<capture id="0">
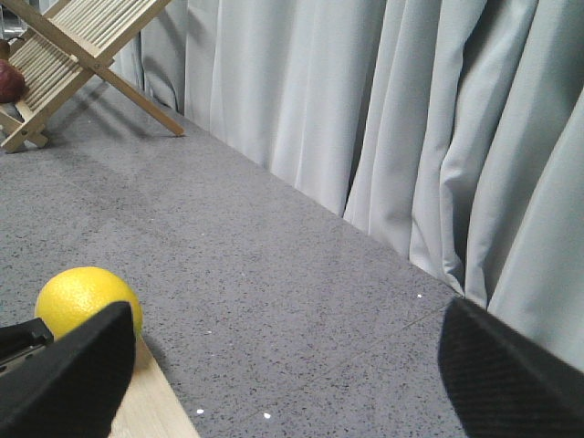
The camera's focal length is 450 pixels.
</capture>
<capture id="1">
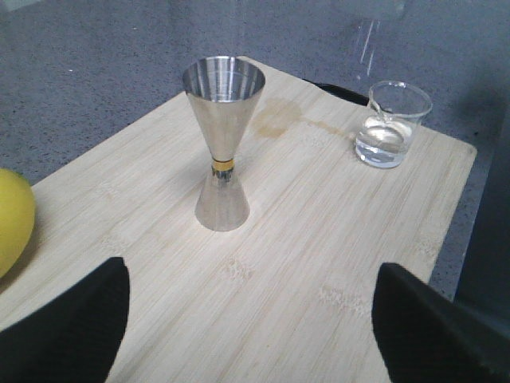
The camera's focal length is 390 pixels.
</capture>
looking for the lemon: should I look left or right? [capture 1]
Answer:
left
